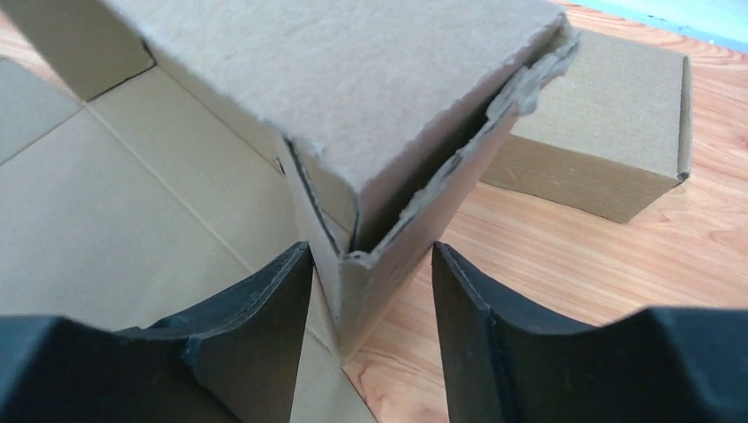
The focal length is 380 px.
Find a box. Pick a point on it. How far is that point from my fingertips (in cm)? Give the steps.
Where the fingertips would meet: pixel (354, 255), depth ~ 14.9 cm
Box: pixel (593, 154), depth ~ 20.8 cm
Forward = object depth - fingertip depth = 20.8 - 14.9 = 5.9 cm
Right of the fingertips ~ 12.9 cm
Down from the fingertips ~ -4.8 cm
Distance = sqrt(forward**2 + right**2 + down**2) = sqrt(5.9**2 + 12.9**2 + (-4.8)**2) = 15.0 cm
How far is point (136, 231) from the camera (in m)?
0.243
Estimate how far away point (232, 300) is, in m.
0.090
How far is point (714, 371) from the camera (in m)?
0.031
